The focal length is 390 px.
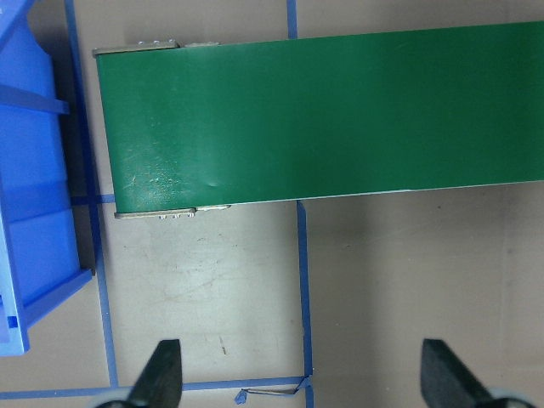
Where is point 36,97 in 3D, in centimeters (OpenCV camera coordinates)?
(-22.7, -10.4, 37.6)

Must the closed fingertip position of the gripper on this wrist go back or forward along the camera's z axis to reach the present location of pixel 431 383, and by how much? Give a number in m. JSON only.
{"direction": "back", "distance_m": 0.024}

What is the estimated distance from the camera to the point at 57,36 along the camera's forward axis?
0.429 meters

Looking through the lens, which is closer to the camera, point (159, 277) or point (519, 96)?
point (519, 96)

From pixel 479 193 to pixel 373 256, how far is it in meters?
0.143

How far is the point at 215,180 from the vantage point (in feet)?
1.260

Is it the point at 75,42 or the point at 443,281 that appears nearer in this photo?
the point at 75,42

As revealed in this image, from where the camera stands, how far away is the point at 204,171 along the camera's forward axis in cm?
38.3

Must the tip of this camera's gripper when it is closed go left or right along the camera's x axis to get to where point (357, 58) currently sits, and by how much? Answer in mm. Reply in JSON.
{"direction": "right", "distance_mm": 66}

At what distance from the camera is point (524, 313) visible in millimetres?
480

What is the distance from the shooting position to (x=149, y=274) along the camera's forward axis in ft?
1.533

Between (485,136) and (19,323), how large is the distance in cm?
45.2

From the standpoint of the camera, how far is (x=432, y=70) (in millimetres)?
372

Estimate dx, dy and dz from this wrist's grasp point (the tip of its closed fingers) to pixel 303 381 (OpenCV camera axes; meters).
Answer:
(0.023, 0.160, 0.327)

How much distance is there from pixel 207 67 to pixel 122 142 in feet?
0.355

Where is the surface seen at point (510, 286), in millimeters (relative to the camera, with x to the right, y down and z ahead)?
(285, 98, 475)

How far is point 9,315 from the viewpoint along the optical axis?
12.84 inches

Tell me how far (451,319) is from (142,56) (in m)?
0.452

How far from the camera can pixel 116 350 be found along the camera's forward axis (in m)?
0.479

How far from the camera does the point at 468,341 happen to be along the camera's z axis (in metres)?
0.484

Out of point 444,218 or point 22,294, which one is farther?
point 444,218

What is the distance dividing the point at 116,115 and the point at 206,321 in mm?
257

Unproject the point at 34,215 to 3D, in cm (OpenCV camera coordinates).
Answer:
(-23.0, 0.9, 37.7)

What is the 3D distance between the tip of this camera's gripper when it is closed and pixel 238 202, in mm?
238

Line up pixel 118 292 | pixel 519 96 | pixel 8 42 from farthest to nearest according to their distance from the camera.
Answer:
pixel 118 292 → pixel 519 96 → pixel 8 42

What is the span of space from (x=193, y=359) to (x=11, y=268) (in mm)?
239

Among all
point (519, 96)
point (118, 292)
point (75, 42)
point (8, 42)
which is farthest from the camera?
point (118, 292)
